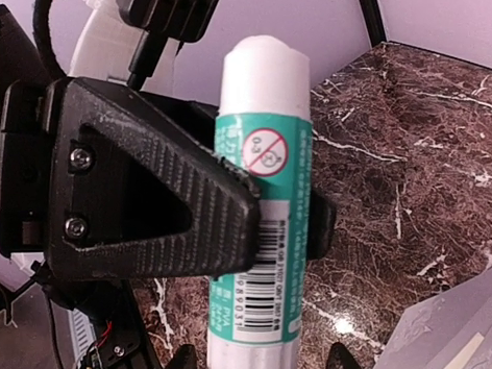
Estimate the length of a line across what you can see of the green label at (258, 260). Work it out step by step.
Actual size ≈ 5.1 cm
Edge pixels: (256, 343), (264, 114)
Size in pixels = √((264 − 256)² + (343 − 114)²) = 229 px
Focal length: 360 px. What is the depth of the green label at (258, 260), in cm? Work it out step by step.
Depth = focal length × actual size ÷ size in pixels = 360 × 5.1 ÷ 229 = 8.0 cm
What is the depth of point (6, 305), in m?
0.561
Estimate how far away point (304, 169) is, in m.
0.080
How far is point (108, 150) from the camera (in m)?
0.101
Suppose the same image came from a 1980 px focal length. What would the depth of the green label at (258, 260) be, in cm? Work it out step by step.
Depth = focal length × actual size ÷ size in pixels = 1980 × 5.1 ÷ 229 = 44.1 cm
